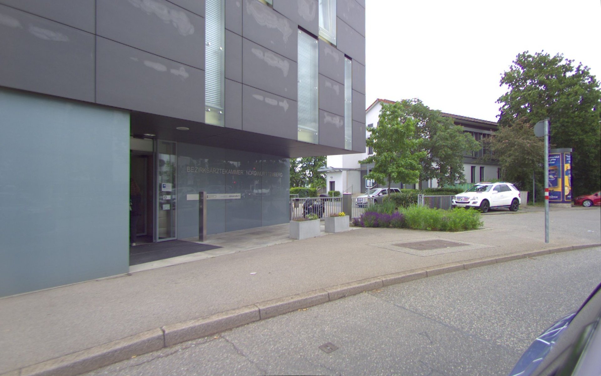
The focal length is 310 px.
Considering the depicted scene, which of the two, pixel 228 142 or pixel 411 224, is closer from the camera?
pixel 228 142

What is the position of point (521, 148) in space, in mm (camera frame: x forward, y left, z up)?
(23261, -16815, 2542)

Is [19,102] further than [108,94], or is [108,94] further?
[108,94]

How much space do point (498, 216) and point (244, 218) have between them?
521 inches

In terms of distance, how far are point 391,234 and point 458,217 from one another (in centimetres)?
309

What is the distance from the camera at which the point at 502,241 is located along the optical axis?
7.69 metres

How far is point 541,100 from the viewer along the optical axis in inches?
1010

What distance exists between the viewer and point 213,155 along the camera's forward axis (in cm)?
1013

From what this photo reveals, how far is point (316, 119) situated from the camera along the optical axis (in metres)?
9.63

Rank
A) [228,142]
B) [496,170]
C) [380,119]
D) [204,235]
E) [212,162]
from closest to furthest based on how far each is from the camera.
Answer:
[204,235] → [228,142] → [212,162] → [380,119] → [496,170]

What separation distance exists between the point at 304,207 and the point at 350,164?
2113 centimetres

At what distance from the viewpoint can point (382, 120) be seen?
13412 mm

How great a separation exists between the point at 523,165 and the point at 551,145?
174 inches

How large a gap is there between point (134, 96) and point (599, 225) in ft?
50.2

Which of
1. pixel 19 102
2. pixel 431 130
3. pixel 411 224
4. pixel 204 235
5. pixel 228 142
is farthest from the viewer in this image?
pixel 431 130

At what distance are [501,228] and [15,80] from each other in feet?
43.1

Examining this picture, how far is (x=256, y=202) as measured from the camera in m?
11.9

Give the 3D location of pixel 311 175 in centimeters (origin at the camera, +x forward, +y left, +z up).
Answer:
(5835, -283, 152)

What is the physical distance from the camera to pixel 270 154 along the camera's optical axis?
12.6 meters

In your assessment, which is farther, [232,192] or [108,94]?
[232,192]

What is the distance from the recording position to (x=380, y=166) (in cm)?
1470

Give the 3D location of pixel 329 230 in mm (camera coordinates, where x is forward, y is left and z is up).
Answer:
(10460, -1095, -1499)

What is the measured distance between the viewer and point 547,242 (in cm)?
751
